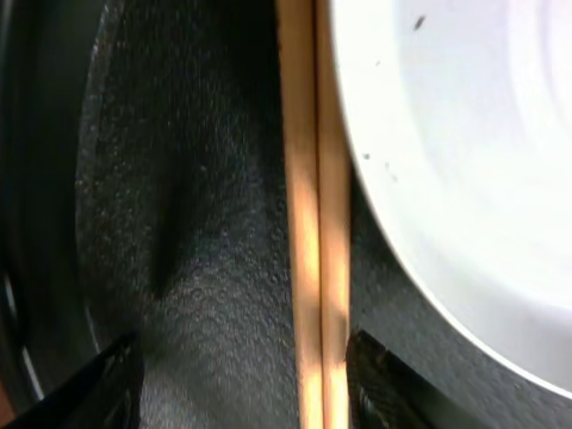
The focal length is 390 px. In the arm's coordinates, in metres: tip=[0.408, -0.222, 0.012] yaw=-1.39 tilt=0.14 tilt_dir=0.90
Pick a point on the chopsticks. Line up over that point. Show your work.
Chopsticks: pixel (318, 238)
Spot straight below the gripper: (251, 315)
Gap right in the picture ≈ 0.017 m
Gap up in the picture ≈ 0.027 m
Picture right, in the arm's axes = (cos(yaw), sin(yaw)) = (cos(-1.39), sin(-1.39)) = (0.180, -0.984)
Picture up, in the arm's axes = (-sin(yaw), cos(yaw)) = (0.984, 0.180)
Move = gap right × picture right + gap up × picture up = 0.017 × (0.180, -0.984) + 0.027 × (0.984, 0.180) = (0.030, -0.012) m
Goal = tip + move = (0.408, -0.222) + (0.030, -0.012) = (0.438, -0.234) m
Length of the move = √(0.030² + (-0.012)²) = 0.032 m
Lined up already (within 0.02 m)? 0.032 ≥ 0.02, so no
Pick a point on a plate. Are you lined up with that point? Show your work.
Plate: pixel (485, 179)
Spot straight below the gripper: (251, 315)
Gap right in the picture ≈ 0.054 m
Gap up in the picture ≈ 0.042 m
Picture right, in the arm's axes = (cos(yaw), sin(yaw)) = (cos(-1.39), sin(-1.39)) = (0.180, -0.984)
Picture up, in the arm's axes = (-sin(yaw), cos(yaw)) = (0.984, 0.180)
Move = gap right × picture right + gap up × picture up = 0.054 × (0.180, -0.984) + 0.042 × (0.984, 0.180) = (0.051, -0.046) m
Goal = tip + move = (0.408, -0.222) + (0.051, -0.046) = (0.459, -0.268) m
Length of the move = √(0.051² + (-0.046)²) = 0.069 m
Lined up (within 0.02 m)? 0.069 ≥ 0.02, so no
